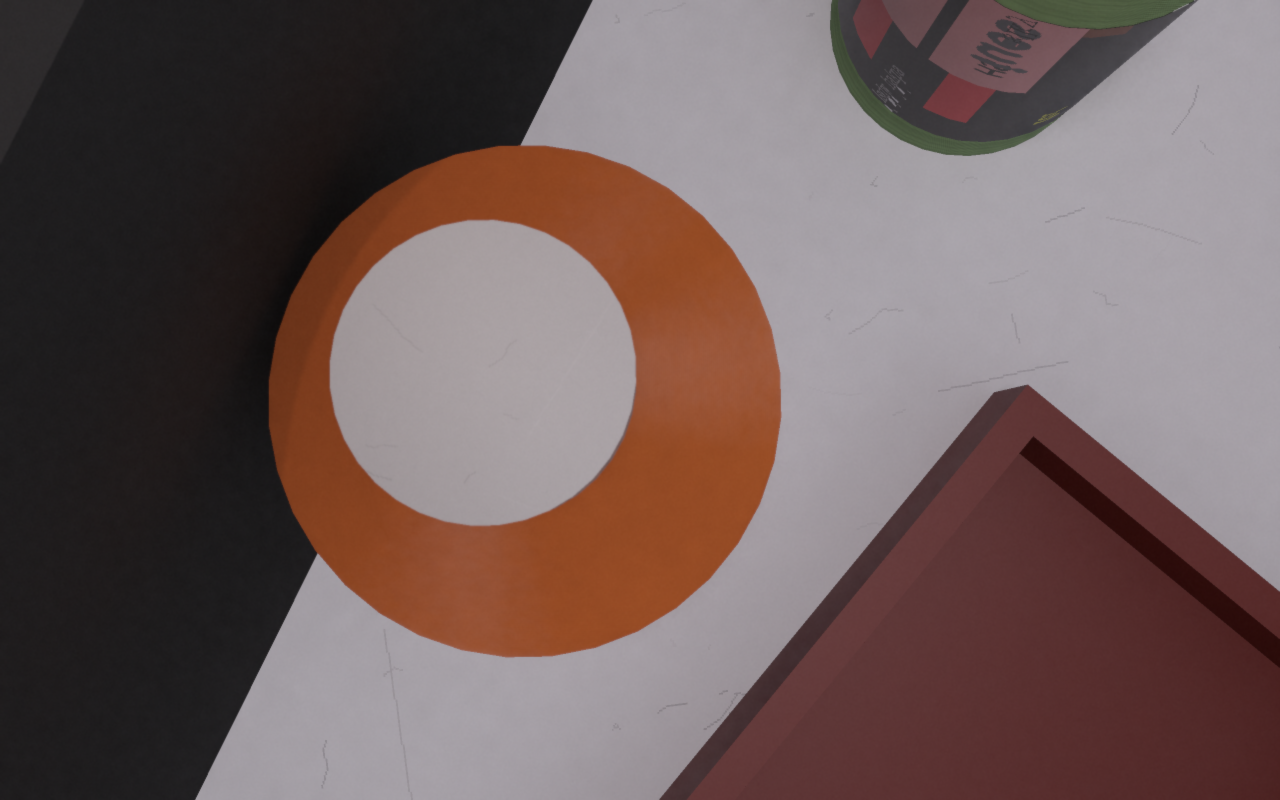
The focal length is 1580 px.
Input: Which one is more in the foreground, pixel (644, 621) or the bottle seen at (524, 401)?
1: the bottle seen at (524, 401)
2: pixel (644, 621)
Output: 1
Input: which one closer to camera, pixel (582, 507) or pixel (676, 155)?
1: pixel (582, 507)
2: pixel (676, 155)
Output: 1
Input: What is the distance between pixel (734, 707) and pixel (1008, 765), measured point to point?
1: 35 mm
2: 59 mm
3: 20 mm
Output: 2
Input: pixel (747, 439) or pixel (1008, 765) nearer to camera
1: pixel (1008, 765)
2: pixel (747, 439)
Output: 2
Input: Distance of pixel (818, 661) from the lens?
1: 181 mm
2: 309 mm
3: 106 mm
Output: 2
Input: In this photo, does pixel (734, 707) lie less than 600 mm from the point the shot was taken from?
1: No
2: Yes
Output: 2
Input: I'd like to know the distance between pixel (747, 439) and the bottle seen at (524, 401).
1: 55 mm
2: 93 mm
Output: 1
